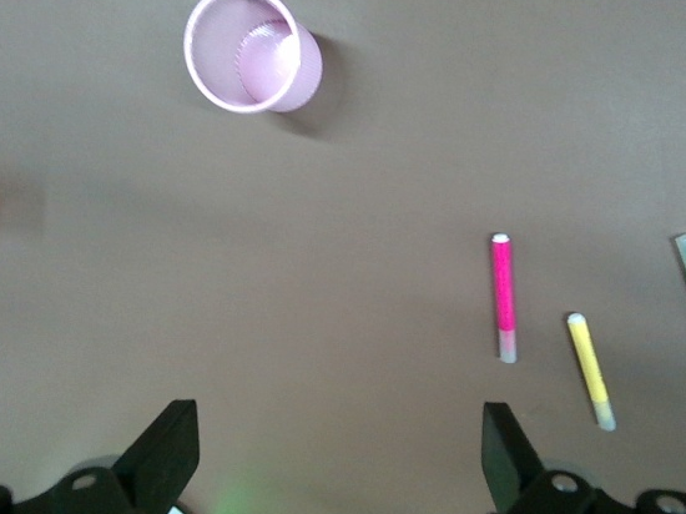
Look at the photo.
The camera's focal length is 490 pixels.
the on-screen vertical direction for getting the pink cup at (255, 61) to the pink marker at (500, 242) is down
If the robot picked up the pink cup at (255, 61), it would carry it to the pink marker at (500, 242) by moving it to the right in the frame.
